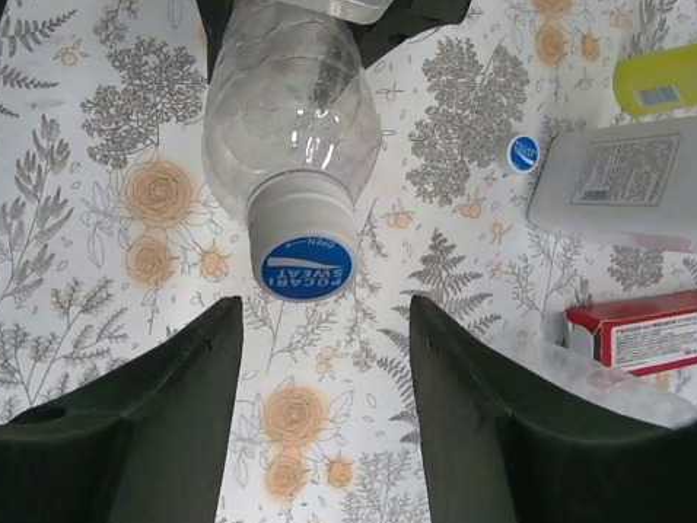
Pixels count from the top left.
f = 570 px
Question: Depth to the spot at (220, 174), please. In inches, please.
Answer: ~7.0 in.

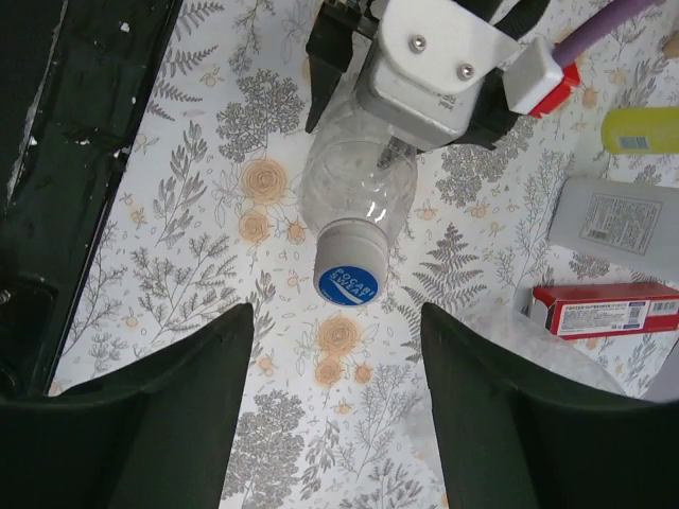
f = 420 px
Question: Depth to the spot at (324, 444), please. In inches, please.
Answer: ~18.1 in.

